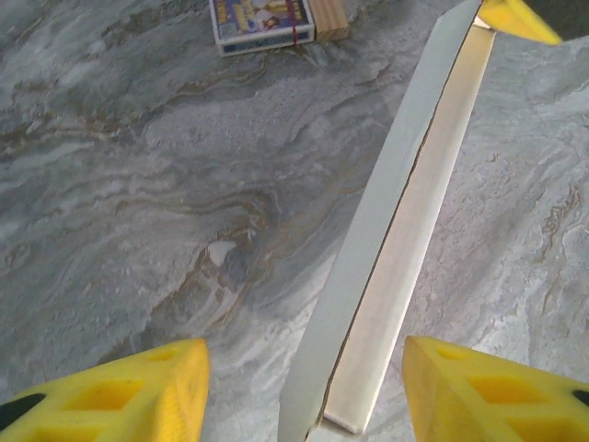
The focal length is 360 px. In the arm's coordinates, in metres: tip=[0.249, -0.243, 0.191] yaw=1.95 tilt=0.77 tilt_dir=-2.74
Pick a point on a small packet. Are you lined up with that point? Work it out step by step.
Small packet: at (268, 18)
Where the gripper would land if lowered vertically: (310, 348)
Offset right in the image ~ -0.035 m
Offset up in the image ~ 0.279 m
Image right, in the arm's axes = (cos(yaw), sin(yaw)) = (cos(1.95), sin(1.95)) = (-0.370, 0.929)
Image up, in the arm's axes = (-sin(yaw), cos(yaw)) = (-0.929, -0.370)
Move = offset right * image right + offset up * image up = -0.035 * (-0.370, 0.929) + 0.279 * (-0.929, -0.370) = (-0.246, -0.136) m
Goal = tip + move = (0.249, -0.243) + (-0.246, -0.136) = (0.003, -0.379) m
Length of the move = sqrt((-0.246)**2 + (-0.136)**2) = 0.281 m
Lined up (within 0.02 m)? 0.281 >= 0.02, so no
